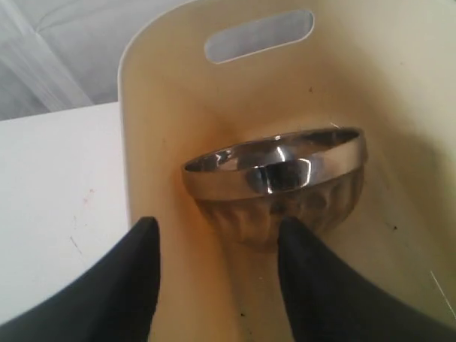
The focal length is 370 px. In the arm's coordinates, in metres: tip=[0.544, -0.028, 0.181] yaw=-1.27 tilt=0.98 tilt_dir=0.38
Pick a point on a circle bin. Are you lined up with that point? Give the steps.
Circle bin: at (164, 94)
Going straight down, the gripper lands at: (246, 332)
Offset right in the image ≈ -0.045 m
Offset up in the image ≈ 0.132 m
Image right, in the arm's axes = (cos(yaw), sin(yaw)) = (cos(-1.27), sin(-1.27)) = (0.296, -0.955)
Image up, in the arm's axes = (-sin(yaw), cos(yaw)) = (0.955, 0.296)
Move = offset right × image right + offset up × image up = -0.045 × (0.296, -0.955) + 0.132 × (0.955, 0.296) = (0.113, 0.082) m
Goal = tip + move = (0.544, -0.028) + (0.113, 0.082) = (0.657, 0.054) m
Distance to move = √(0.113² + 0.082²) = 0.140 m
Lined up (within 0.02 m)? 0.140 ≥ 0.02, so no
